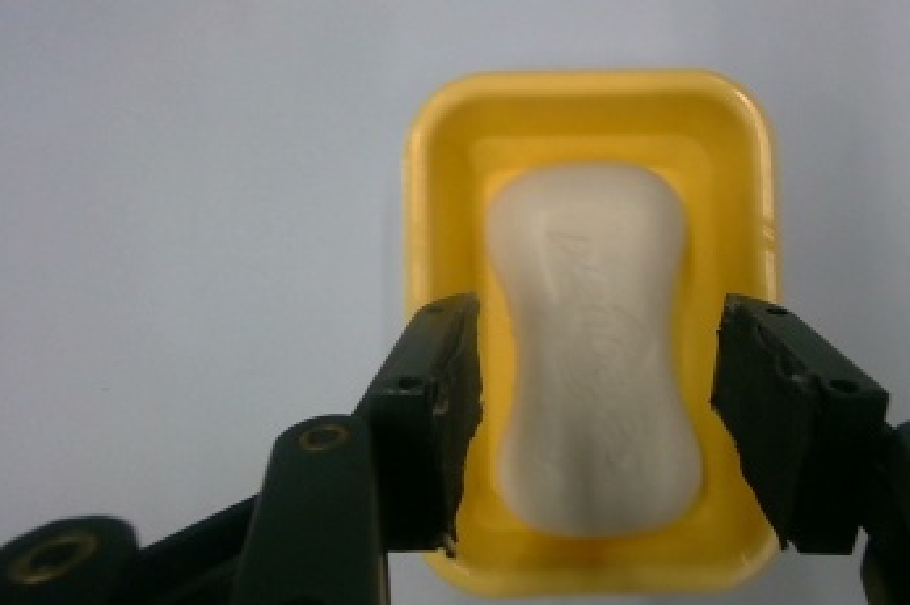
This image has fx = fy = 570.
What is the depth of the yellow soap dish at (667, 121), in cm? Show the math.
Physical size: about 12.6 cm
Edges: (592, 72), (592, 590)
Size in the image = 590 - 72 = 518 px
Depth = focal length * physical size / size in the image = 570 * 12.6 / 518 = 13.9 cm
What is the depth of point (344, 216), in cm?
17.5
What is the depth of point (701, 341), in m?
0.160
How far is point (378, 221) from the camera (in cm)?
17.5
